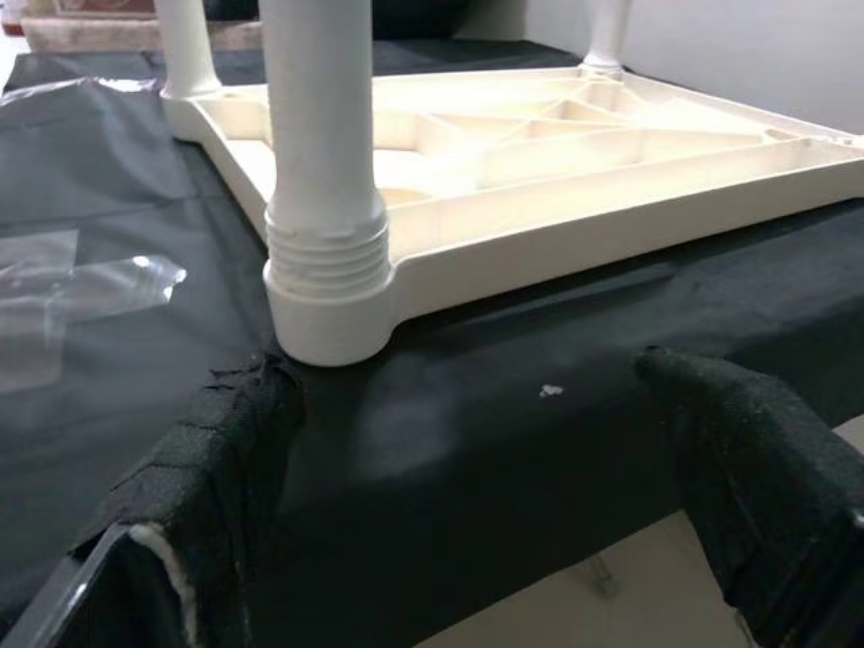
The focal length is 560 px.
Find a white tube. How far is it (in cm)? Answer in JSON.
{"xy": [193, 77], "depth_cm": 45.2}
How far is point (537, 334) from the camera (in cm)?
27.0
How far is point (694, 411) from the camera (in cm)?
8.8
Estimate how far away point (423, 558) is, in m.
0.22
